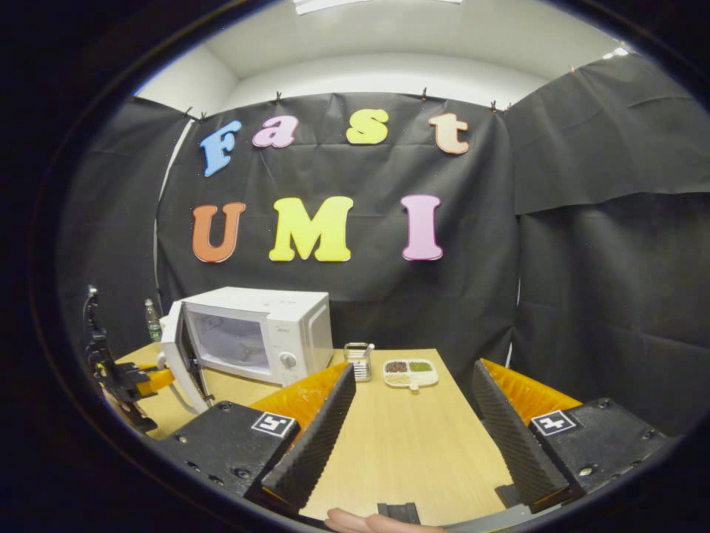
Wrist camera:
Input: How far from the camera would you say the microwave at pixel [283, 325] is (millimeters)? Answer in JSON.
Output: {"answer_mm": 513}
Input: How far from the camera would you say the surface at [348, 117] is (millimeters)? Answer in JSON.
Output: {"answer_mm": 945}
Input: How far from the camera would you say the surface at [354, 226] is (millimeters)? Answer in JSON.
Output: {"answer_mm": 962}
